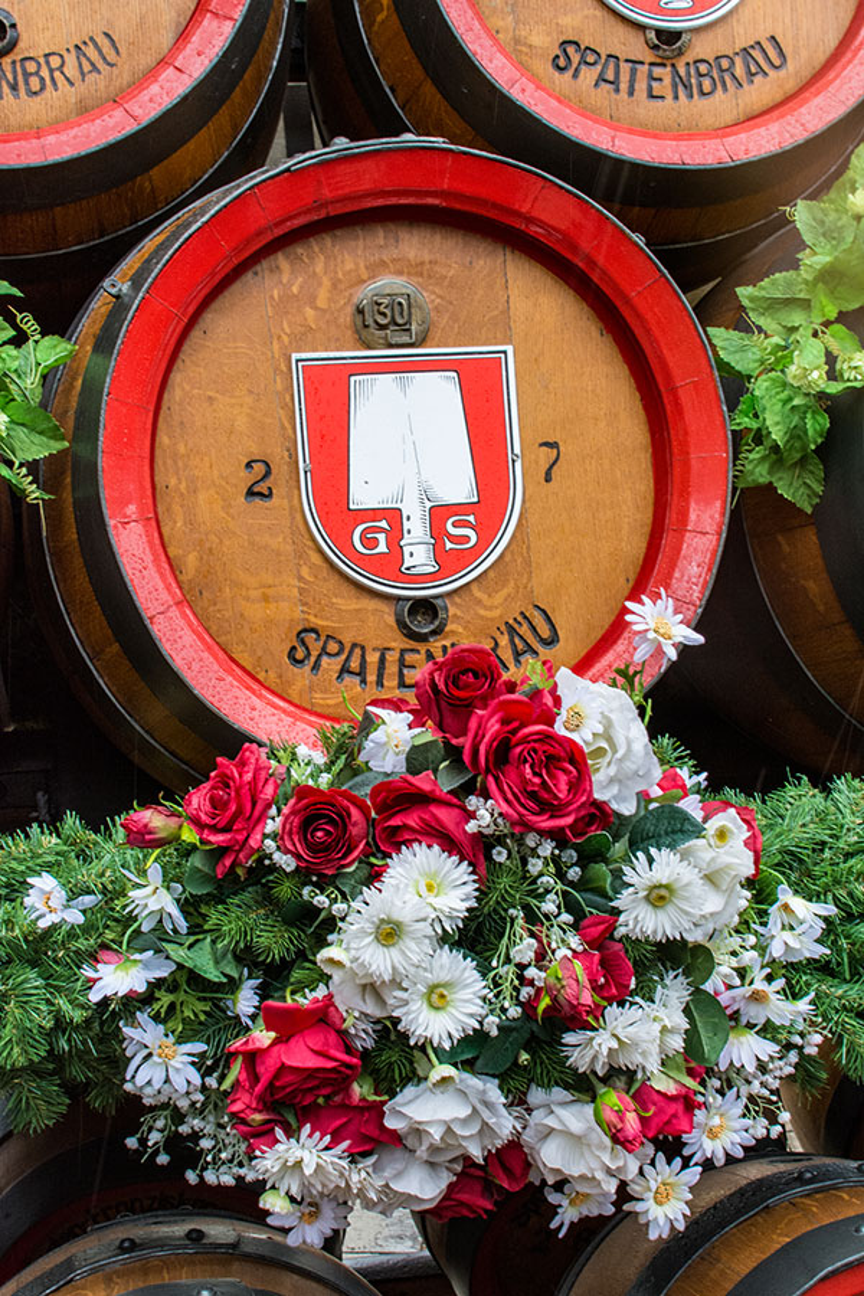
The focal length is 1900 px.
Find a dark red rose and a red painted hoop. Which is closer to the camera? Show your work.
Dark red rose: pixel (532, 766), depth ≈ 136.6 cm
Red painted hoop: pixel (405, 193), depth ≈ 167.9 cm
Compare the depths: 136.6 < 167.9
Answer: dark red rose
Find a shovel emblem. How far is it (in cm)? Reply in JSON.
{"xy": [409, 462], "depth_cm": 166.9}
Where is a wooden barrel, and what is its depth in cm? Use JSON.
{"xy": [303, 445], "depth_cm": 165.2}
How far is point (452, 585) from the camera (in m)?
1.665
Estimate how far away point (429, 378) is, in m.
1.687
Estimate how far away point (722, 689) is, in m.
1.920
